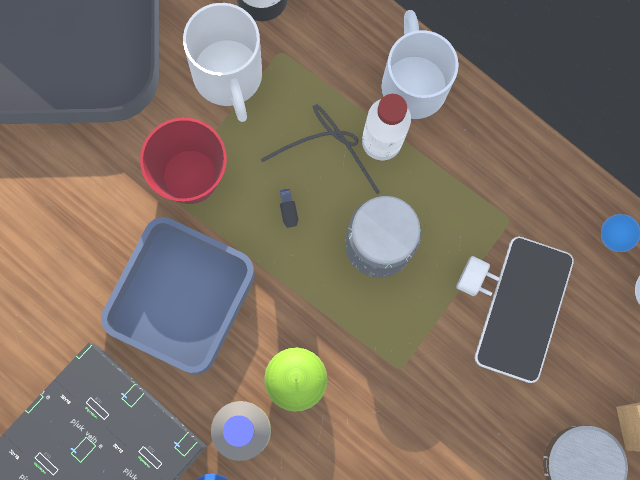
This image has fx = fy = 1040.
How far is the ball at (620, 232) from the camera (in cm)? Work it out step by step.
True size: about 4.1 cm
Opposite edges: (620, 214), (620, 251)
Apparent size = 251 - 214 = 37 px
Depth = focal length * true size / apparent size = 1040 * 4.1 / 37 = 115.2 cm
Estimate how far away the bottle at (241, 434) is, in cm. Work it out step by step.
True size: about 5.8 cm
Opposite edges: (241, 401), (241, 460)
Apparent size = 460 - 401 = 59 px
Depth = focal length * true size / apparent size = 1040 * 5.8 / 59 = 102.2 cm
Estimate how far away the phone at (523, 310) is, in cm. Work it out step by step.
True size: about 15.3 cm
Opposite edges: (504, 374), (544, 245)
Apparent size = sqrt((544 - 504)^2 + (374 - 245)^2) = 135 px
Depth = focal length * true size / apparent size = 1040 * 15.3 / 135 = 117.9 cm
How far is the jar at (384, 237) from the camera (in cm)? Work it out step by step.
True size: about 7.5 cm
Opposite edges: (350, 220), (414, 252)
Apparent size = sqrt((414 - 350)^2 + (252 - 220)^2) = 72 px
Depth = focal length * true size / apparent size = 1040 * 7.5 / 72 = 108.3 cm
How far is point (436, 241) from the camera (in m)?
1.179
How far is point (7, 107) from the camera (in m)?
1.189
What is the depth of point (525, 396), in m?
1.151
